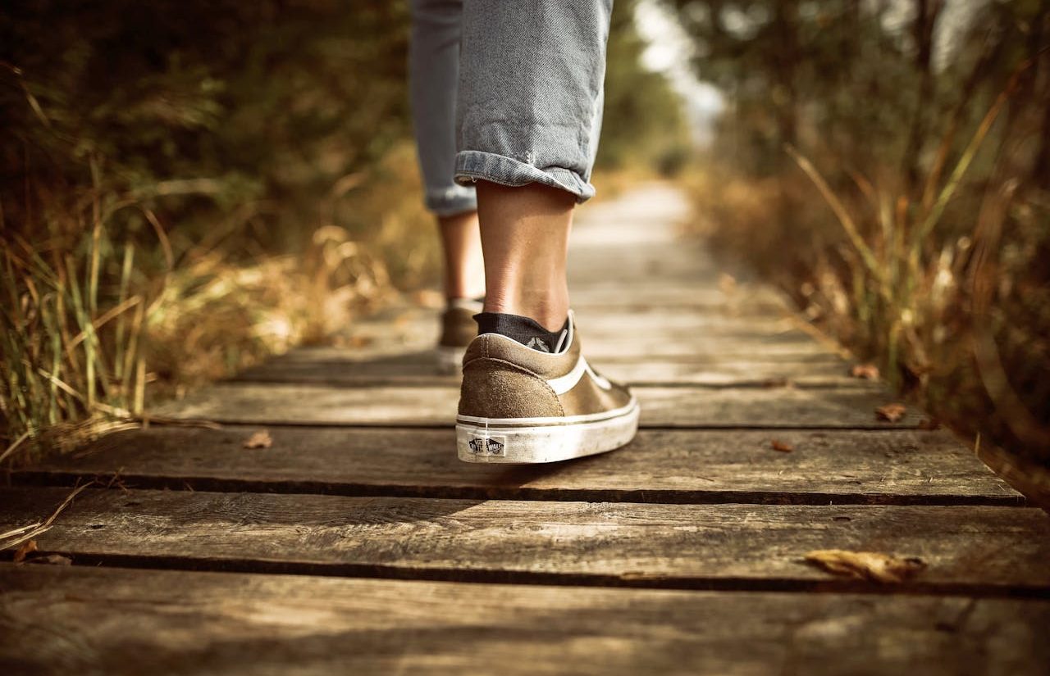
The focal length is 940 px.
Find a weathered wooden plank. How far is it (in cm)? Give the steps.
Pixel: (571, 478)
Edge pixels: (27, 470), (1020, 500)
Apparent size = sqrt((1020 - 27)**2 + (500 - 470)**2) = 993 px
Physical size ~ 80.0 cm
Depth = focal length * physical size / apparent size = 940 * 80.0 / 993 = 75.7 cm
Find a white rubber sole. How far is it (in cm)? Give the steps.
Pixel: (542, 438)
Edge pixels: (456, 444), (636, 430)
Apparent size = sqrt((636 - 456)**2 + (444 - 430)**2) = 181 px
Physical size ~ 13.6 cm
Depth = focal length * physical size / apparent size = 940 * 13.6 / 181 = 70.6 cm
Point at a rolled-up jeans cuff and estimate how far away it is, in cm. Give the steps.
Pixel: (518, 173)
Edge pixels: (456, 162), (593, 187)
Apparent size = sqrt((593 - 456)**2 + (187 - 162)**2) = 139 px
Physical size ~ 10.3 cm
Depth = focal length * physical size / apparent size = 940 * 10.3 / 139 = 69.7 cm
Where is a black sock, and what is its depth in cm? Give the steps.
Pixel: (520, 330)
Edge pixels: (473, 318), (559, 340)
Apparent size = sqrt((559 - 473)**2 + (340 - 318)**2) = 89 px
Physical size ~ 7.0 cm
Depth = focal length * physical size / apparent size = 940 * 7.0 / 89 = 73.9 cm
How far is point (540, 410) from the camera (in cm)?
71.4
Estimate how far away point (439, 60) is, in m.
1.045
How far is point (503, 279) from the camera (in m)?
0.729
